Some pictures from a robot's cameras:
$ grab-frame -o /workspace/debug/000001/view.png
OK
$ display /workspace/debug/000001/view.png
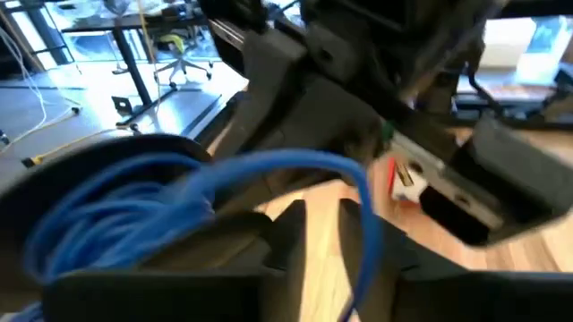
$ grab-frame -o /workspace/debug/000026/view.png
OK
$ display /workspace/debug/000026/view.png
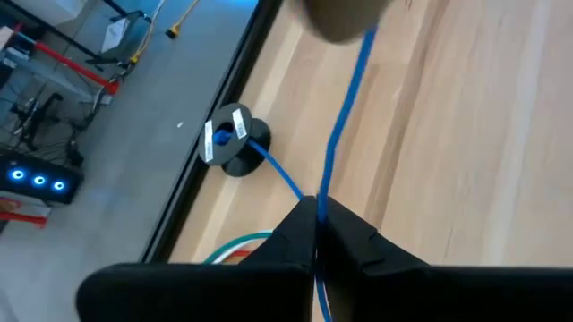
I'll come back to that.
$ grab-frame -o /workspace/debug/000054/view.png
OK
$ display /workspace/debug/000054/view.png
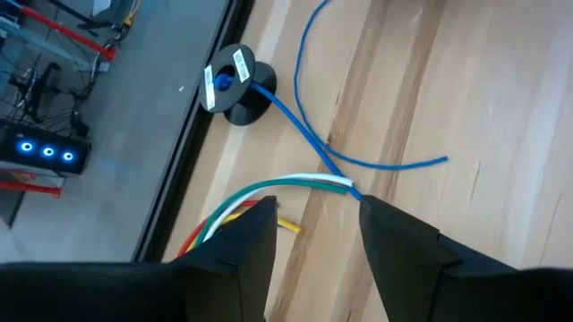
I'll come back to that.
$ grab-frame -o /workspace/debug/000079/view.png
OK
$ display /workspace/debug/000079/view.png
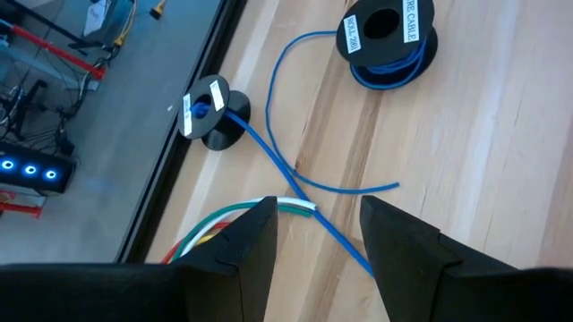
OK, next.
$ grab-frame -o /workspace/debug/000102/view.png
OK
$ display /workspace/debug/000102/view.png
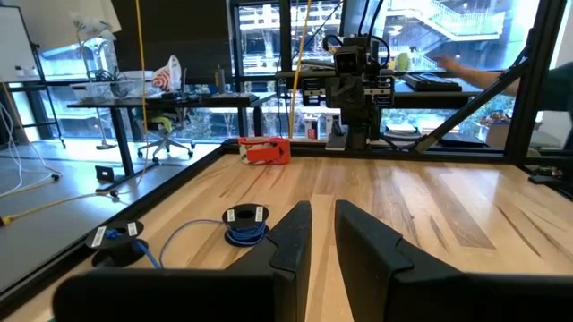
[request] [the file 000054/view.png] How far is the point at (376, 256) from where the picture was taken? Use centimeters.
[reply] Maybe 8.9 centimetres.
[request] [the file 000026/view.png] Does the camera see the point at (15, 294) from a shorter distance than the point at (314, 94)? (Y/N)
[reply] N.
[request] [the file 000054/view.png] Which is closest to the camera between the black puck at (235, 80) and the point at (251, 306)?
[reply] The point at (251, 306) is closer.
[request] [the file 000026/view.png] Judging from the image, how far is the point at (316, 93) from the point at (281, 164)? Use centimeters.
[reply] Looks like 8.0 centimetres.
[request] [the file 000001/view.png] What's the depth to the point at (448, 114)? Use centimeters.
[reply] I'd say 47.3 centimetres.
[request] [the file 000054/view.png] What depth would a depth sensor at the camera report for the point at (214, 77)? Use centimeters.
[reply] I'd say 26.9 centimetres.
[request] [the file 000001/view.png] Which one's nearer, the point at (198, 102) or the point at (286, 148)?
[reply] Looks like the point at (286, 148).
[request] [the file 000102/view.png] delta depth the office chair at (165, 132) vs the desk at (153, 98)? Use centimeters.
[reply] by 114.9 centimetres
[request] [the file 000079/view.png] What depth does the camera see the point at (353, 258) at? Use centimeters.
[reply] I'd estimate 19.8 centimetres.
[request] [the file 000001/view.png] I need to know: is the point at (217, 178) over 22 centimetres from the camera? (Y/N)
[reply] N.
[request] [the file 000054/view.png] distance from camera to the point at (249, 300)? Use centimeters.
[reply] Roughly 6.5 centimetres.
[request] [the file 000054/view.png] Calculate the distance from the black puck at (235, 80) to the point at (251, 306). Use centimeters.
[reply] ~21.8 centimetres
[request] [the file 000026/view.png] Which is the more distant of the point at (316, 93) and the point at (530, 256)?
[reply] The point at (316, 93) is further away.
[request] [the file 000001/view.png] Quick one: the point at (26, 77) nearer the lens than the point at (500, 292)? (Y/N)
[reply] N.
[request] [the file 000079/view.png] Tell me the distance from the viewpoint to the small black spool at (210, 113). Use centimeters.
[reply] Approximately 26.9 centimetres.
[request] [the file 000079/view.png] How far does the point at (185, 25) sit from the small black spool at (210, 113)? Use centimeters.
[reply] Straight line: 217.8 centimetres.
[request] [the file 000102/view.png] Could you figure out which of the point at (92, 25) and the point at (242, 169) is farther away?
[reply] The more distant is the point at (92, 25).
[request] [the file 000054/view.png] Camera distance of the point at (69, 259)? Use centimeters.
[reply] Its depth is about 197.4 centimetres.
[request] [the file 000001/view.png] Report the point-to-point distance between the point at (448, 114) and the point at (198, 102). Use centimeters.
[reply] About 264.3 centimetres, straight-line.
